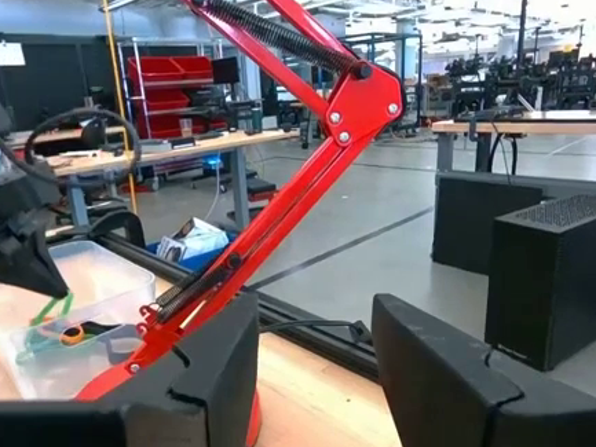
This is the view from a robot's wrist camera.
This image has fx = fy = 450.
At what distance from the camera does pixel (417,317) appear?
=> It's about 9.0 centimetres away.
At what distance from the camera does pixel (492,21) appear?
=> It's about 497.4 centimetres away.
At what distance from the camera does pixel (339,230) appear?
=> It's about 343.0 centimetres away.
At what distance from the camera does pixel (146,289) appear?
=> It's about 54.6 centimetres away.
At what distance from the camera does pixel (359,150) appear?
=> It's about 30.1 centimetres away.
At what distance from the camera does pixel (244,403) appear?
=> It's about 8.3 centimetres away.
